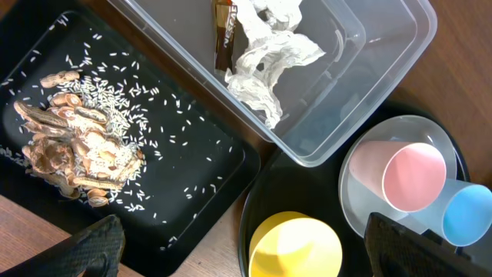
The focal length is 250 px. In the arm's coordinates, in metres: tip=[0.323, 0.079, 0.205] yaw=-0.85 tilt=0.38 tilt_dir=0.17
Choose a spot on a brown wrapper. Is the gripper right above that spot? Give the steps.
Brown wrapper: pixel (223, 23)
Going straight down, the gripper lands at: (210, 143)
Error right in the picture ≈ 0.012 m
Error up in the picture ≈ 0.128 m
Picture right, in the arm's axes = (cos(yaw), sin(yaw)) = (cos(-0.85), sin(-0.85)) = (0.660, -0.751)
Picture up, in the arm's axes = (-sin(yaw), cos(yaw)) = (0.751, 0.660)
Move = error right · picture right + error up · picture up = 0.012 · (0.660, -0.751) + 0.128 · (0.751, 0.660) = (0.104, 0.075) m
New position = tip + move = (0.323, 0.079) + (0.104, 0.075) = (0.427, 0.154) m
Length of the move = √(0.104² + 0.075²) = 0.128 m
Lined up (within 0.02 m)? 0.128 ≥ 0.02, so no
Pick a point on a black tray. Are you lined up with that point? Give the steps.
Black tray: pixel (294, 188)
Going straight down, the gripper lands at: (210, 143)
Error right in the picture ≈ 0.112 m
Error up in the picture ≈ -0.063 m
Picture right, in the arm's axes = (cos(yaw), sin(yaw)) = (cos(-0.85), sin(-0.85)) = (0.660, -0.751)
Picture up, in the arm's axes = (-sin(yaw), cos(yaw)) = (0.751, 0.660)
Move = error right · picture right + error up · picture up = 0.112 · (0.660, -0.751) + (-0.063) · (0.751, 0.660) = (0.027, -0.126) m
New position = tip + move = (0.323, 0.079) + (0.027, -0.126) = (0.350, -0.047) m
Length of the move = √(0.027² + (-0.126)²) = 0.129 m
Lined up (within 0.02 m)? 0.129 ≥ 0.02, so no
